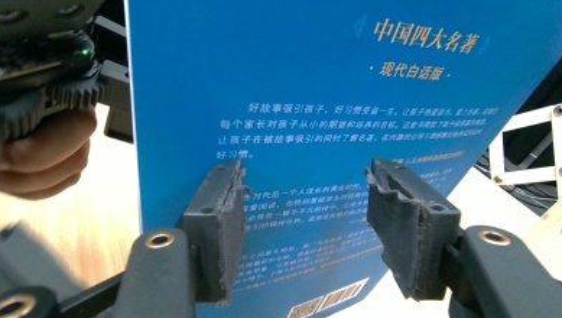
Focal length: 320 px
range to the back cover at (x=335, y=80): 10.6 cm
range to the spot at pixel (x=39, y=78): 12.1 cm
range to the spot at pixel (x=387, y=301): 26.7 cm
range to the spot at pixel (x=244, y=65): 9.0 cm
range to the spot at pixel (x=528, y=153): 183.6 cm
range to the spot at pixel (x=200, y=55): 8.3 cm
